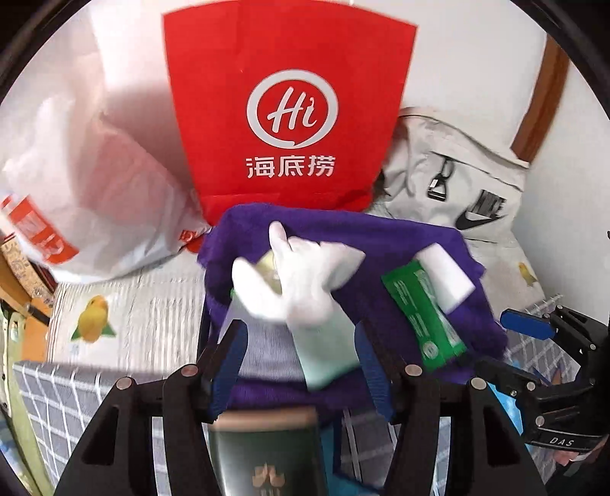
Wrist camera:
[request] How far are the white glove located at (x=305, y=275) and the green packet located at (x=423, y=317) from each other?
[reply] 14.5 centimeters
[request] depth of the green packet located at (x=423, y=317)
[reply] 23.3 centimeters
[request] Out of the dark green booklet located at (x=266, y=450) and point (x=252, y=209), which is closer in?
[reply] The dark green booklet located at (x=266, y=450)
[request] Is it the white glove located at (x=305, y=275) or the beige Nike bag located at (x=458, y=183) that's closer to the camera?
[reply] The white glove
